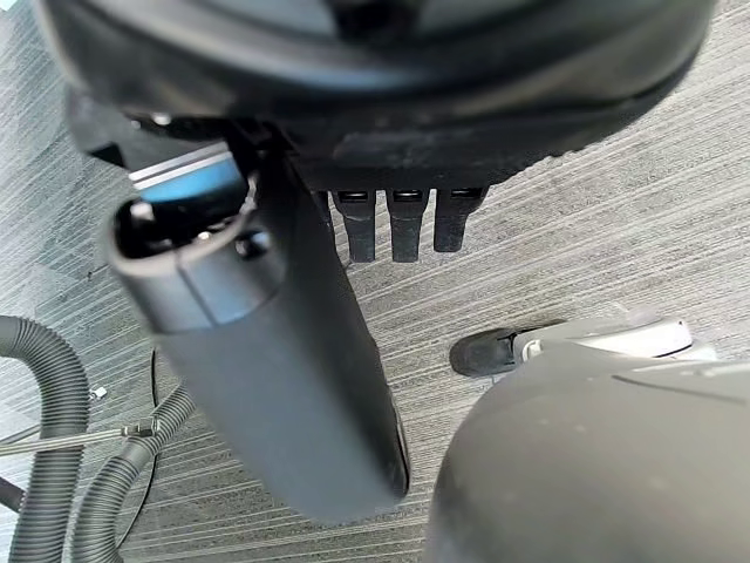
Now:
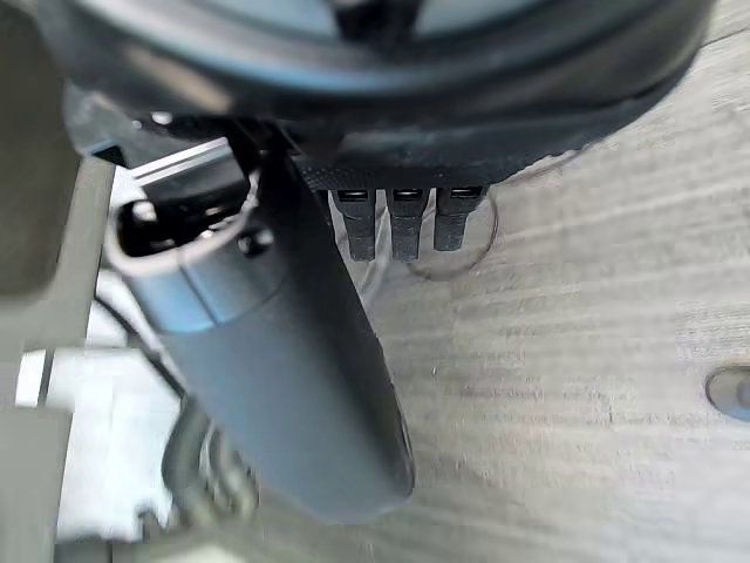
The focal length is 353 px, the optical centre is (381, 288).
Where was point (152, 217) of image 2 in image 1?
on the gripper
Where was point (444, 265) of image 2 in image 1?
hidden
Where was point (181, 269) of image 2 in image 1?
on the gripper
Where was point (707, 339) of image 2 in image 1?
[547, 292]
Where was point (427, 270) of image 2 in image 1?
hidden
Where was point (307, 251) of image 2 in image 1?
on the gripper
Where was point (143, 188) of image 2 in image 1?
on the gripper
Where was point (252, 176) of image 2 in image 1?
on the gripper
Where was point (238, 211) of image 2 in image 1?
on the gripper
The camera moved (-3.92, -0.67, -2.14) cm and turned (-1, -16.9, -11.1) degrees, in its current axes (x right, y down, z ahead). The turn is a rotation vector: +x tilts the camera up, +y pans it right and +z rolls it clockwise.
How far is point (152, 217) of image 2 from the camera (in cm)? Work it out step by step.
Same point in image 1: it moves with the camera, so can't triangulate
Depth by eye ≈ 5.6 cm
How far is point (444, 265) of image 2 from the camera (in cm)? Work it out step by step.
Same point in image 1: hidden, so can't triangulate
Depth by eye ≈ 75.9 cm
